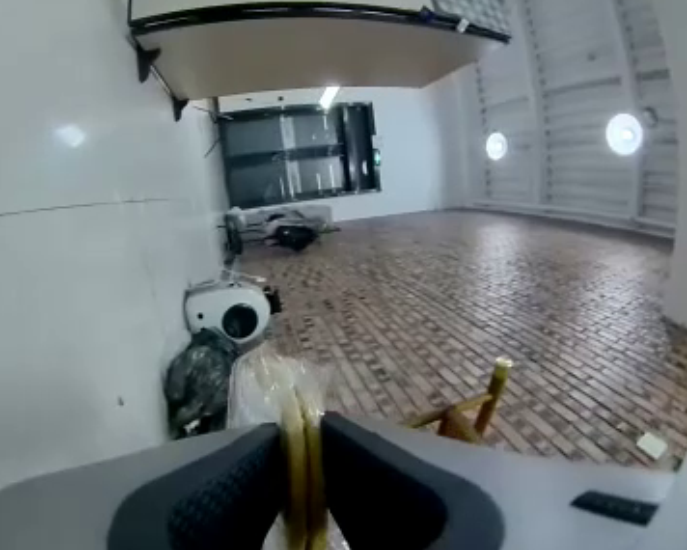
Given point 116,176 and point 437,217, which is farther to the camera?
point 437,217

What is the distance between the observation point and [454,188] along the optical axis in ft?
20.28

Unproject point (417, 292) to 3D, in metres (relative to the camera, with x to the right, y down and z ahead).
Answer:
(0.507, 0.117, 1.981)

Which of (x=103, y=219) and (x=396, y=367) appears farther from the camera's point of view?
(x=396, y=367)

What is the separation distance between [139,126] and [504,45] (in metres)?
1.80

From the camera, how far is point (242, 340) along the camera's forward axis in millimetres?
1324

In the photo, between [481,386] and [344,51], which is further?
[344,51]

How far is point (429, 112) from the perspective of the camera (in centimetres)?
559.0

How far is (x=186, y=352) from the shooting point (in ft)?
2.97

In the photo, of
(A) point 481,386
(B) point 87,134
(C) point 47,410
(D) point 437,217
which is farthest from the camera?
(D) point 437,217

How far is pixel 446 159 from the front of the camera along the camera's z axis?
5.97 m

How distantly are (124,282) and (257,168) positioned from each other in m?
4.85

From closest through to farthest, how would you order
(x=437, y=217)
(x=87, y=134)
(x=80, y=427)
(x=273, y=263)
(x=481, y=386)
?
1. (x=80, y=427)
2. (x=87, y=134)
3. (x=481, y=386)
4. (x=273, y=263)
5. (x=437, y=217)

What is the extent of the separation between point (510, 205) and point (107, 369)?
651.3 cm

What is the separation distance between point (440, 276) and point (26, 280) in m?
2.30

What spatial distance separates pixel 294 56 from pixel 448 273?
1859mm

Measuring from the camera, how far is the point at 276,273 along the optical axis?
2.67 metres

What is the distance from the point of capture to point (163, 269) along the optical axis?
1.02 m

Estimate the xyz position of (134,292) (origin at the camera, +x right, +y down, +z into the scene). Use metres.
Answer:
(-0.611, 0.052, 0.720)

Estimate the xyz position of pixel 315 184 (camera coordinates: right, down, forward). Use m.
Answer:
(-0.505, -1.726, 5.361)

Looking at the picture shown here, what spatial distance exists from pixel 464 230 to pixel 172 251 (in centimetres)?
363.5

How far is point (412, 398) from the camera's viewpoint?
3.353 feet

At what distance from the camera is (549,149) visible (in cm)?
473.1
